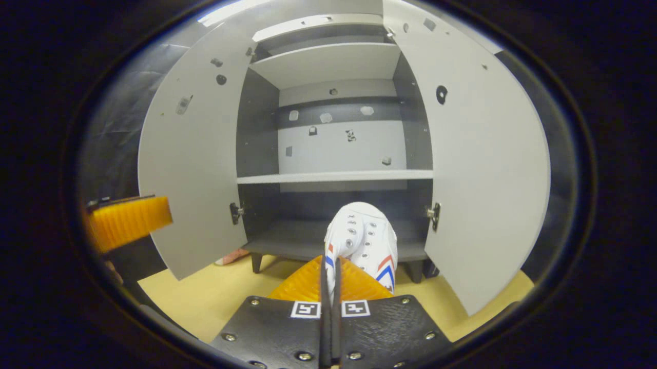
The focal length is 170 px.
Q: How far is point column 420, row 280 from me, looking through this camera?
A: ~30.5 cm
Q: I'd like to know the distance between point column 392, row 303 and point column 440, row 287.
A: ~38.2 cm
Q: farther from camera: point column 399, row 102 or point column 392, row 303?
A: point column 399, row 102
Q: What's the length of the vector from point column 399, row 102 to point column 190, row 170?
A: ~67.9 cm
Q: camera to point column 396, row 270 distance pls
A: ~38.2 cm
